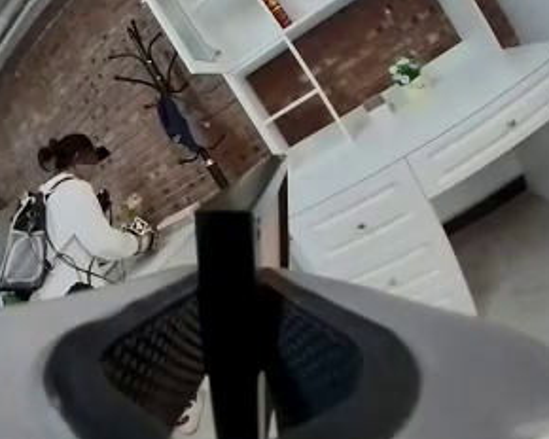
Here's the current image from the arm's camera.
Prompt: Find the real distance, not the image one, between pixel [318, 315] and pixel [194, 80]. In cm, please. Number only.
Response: 157

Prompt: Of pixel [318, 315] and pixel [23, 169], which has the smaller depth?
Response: pixel [318, 315]

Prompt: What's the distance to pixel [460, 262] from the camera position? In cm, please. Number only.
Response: 134

